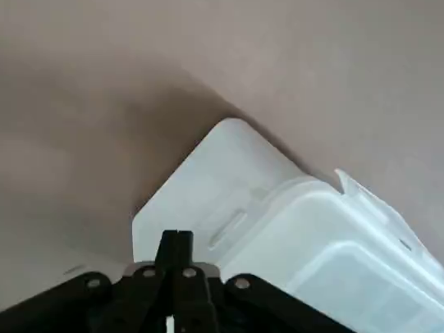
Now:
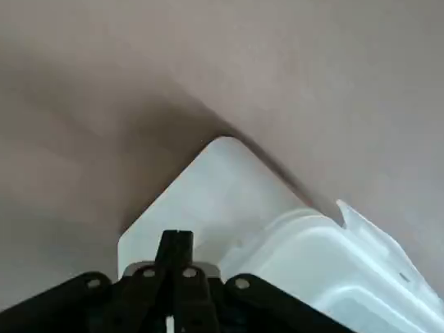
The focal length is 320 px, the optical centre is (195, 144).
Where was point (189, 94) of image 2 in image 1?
[193, 79]
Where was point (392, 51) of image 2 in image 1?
[390, 31]
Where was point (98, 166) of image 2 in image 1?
[110, 151]
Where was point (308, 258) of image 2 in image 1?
[308, 220]
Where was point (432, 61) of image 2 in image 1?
[431, 40]
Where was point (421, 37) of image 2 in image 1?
[419, 16]
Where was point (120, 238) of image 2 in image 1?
[133, 219]
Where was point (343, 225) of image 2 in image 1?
[341, 191]
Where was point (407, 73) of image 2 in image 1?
[406, 52]
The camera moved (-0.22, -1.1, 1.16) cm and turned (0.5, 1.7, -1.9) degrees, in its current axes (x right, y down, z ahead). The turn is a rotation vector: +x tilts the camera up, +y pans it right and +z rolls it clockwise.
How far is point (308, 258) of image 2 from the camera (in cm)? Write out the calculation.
Same point in image 1: (308, 220)
Lens distortion: small
Without the rotation = (308, 220) rotated by (-0.5, -1.7, 1.9) degrees = (295, 226)
Shift in y = 226 - 258 = -32 px
Pixels from centre = 226 - 144 = 82 px
Depth = (focal length * move down - pixels from centre * move ahead) / shift = (320 * (-1.1) - 82 * 1.16) / (-32) = (-352 - 95.12) / (-32) = -447.12 / (-32) = 14.0 cm
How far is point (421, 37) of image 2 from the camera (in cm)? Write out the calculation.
Same point in image 1: (419, 16)
Lens distortion: small
Without the rotation = (419, 16) rotated by (-0.5, -1.7, 1.9) degrees = (408, 29)
Shift in x = 408 - 421 = -13 px
Pixels from centre = 408 - 195 = 213 px
Depth = (focal length * move right - pixels from centre * move ahead) / shift = (320 * (-0.22) - 213 * 1.16) / (-13) = (-70.4 - 247.08) / (-13) = -317.48 / (-13) = 24.4 cm
